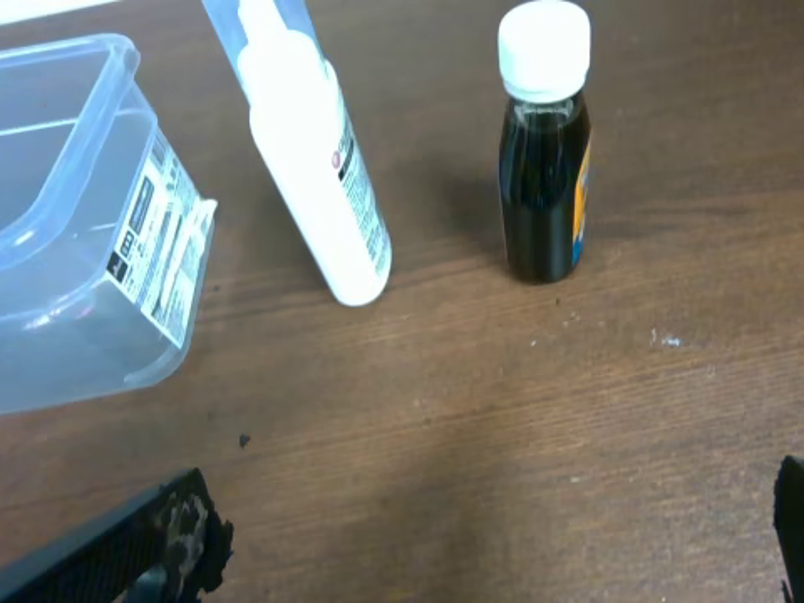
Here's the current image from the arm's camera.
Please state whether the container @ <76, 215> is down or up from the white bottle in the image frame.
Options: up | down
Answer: down
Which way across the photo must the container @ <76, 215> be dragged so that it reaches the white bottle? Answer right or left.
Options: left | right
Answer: right
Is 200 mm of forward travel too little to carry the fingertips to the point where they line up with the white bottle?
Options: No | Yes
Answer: No
